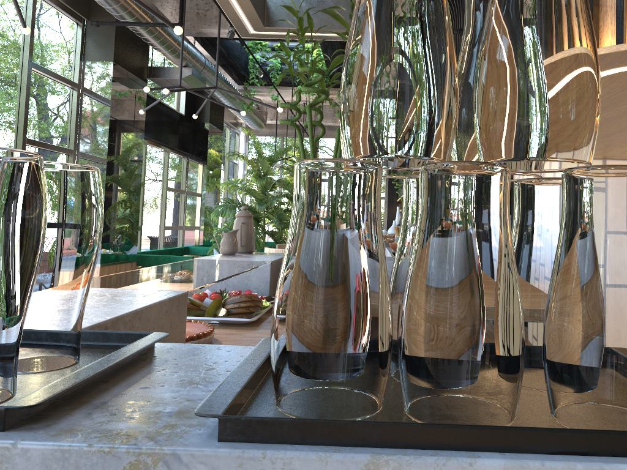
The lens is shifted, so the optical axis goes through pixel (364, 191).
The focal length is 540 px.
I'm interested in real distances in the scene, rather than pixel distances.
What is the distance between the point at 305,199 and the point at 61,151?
6860 mm

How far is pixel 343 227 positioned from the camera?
438 millimetres

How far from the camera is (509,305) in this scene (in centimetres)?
42

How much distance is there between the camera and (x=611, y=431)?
1.25 feet

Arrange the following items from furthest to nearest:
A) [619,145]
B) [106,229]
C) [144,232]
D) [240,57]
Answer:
1. [240,57]
2. [144,232]
3. [106,229]
4. [619,145]

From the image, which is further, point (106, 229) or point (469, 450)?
point (106, 229)

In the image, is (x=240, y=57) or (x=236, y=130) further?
(x=236, y=130)

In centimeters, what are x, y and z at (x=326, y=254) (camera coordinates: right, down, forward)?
(-3, 5, 43)

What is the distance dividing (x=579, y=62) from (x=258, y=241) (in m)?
10.2

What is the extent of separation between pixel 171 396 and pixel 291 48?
10.9m

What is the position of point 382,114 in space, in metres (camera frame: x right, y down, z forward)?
(0.01, -0.06, 0.43)

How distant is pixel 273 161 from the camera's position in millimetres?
11661

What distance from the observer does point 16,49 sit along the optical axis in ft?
18.3

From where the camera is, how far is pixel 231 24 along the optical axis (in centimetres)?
537

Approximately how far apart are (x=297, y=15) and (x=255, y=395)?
1996 mm

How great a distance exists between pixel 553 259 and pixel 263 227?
10655 millimetres

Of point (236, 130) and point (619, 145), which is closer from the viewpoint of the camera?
point (619, 145)

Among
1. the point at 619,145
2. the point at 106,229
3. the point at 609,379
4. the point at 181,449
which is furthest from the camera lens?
the point at 106,229

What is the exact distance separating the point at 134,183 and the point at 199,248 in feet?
10.6

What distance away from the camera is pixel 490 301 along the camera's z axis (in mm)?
416

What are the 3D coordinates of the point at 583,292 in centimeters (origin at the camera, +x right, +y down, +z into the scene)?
(17, 8, 42)

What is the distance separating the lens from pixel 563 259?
45 centimetres

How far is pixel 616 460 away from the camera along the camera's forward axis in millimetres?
374
